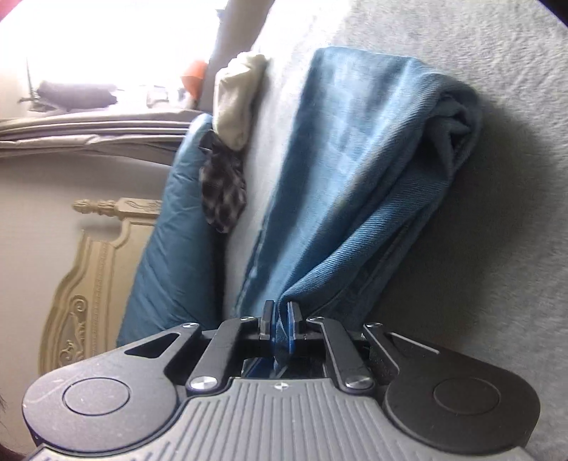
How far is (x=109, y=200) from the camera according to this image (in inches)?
49.96

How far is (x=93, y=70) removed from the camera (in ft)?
4.572

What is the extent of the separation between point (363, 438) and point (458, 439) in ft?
0.067

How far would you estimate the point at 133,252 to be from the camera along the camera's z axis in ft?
4.006

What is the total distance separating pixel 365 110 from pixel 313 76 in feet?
0.287

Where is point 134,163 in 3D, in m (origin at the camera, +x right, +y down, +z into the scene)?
(-0.984, -0.530, 1.507)

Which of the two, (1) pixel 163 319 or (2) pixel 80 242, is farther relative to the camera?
(2) pixel 80 242

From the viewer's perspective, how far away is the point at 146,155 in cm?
140.2

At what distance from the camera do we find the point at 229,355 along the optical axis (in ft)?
0.224

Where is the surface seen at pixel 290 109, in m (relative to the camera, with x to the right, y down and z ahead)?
(0.011, -0.181, 0.327)

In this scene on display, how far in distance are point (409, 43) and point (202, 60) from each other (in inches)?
62.71

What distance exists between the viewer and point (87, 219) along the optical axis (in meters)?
1.236

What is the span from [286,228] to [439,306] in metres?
0.174

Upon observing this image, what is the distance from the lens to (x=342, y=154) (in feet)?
0.573

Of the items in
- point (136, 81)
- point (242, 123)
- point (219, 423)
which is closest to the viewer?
point (219, 423)

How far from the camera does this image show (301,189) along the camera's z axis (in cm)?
23.8

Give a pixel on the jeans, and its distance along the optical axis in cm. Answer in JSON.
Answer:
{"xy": [337, 160], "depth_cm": 18.2}

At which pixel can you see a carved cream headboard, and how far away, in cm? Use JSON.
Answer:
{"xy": [89, 284], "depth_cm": 105.0}

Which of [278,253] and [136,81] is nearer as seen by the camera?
[278,253]
